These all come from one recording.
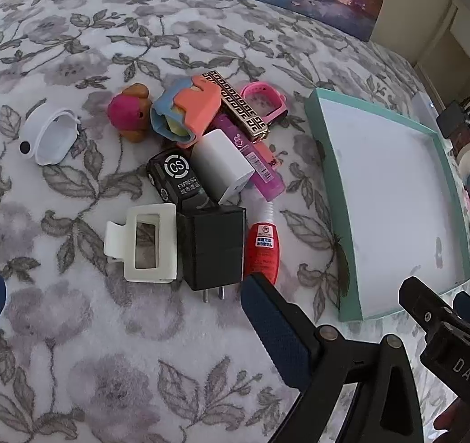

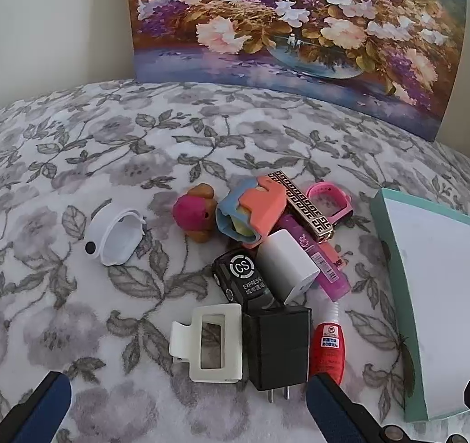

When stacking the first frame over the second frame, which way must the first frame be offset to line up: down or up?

down

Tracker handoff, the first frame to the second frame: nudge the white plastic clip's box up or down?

down

